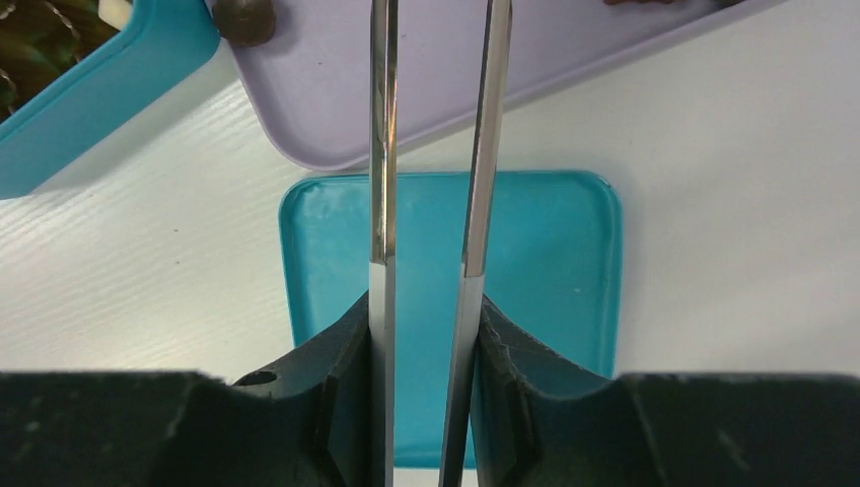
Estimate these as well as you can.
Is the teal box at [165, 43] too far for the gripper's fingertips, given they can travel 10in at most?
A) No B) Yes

A

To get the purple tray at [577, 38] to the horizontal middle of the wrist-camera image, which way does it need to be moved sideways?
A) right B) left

B

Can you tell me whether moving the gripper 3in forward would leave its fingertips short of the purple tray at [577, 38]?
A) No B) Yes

B

